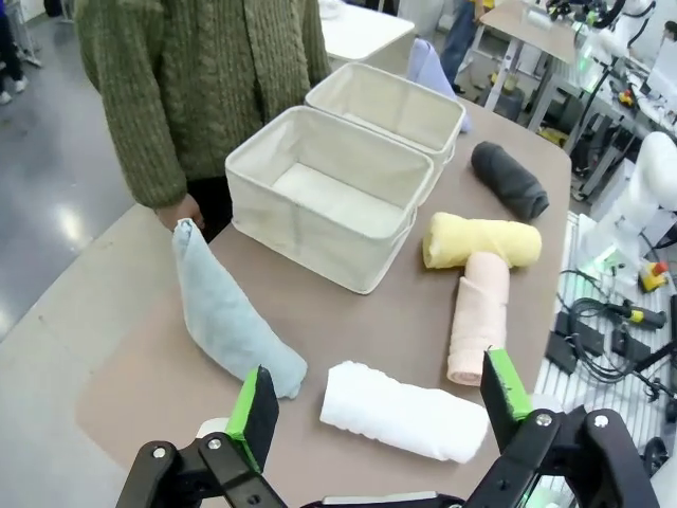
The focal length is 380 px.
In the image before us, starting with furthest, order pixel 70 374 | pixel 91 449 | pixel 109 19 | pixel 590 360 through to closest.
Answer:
pixel 70 374, pixel 91 449, pixel 590 360, pixel 109 19

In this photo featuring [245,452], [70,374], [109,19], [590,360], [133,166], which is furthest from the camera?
[70,374]

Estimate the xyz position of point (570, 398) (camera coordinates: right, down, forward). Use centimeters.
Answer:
(50.9, 30.4, 68.3)

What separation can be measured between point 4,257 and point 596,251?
256.4 centimetres

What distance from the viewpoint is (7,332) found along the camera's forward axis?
1285 millimetres

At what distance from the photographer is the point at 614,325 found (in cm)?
79.4

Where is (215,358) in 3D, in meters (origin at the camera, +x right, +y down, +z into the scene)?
(-0.161, 0.134, 0.485)

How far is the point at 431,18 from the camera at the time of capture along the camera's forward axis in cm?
311.2

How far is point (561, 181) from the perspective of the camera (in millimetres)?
868

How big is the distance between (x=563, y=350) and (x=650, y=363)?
0.215 metres

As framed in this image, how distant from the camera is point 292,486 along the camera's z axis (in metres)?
0.432

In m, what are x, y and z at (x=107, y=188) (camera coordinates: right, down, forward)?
(-1.262, -0.383, 1.841)

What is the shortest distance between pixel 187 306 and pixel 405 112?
0.635 meters

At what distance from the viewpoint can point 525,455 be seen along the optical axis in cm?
7.5

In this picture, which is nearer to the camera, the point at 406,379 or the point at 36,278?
the point at 406,379

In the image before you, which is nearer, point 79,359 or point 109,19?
point 109,19

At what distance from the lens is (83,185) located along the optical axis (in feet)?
6.032

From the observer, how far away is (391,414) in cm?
43.3

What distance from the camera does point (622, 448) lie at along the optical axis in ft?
0.220

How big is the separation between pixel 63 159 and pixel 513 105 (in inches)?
119.24

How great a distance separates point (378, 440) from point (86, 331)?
4.668 ft

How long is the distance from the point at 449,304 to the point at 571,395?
1.312ft

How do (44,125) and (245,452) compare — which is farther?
(44,125)
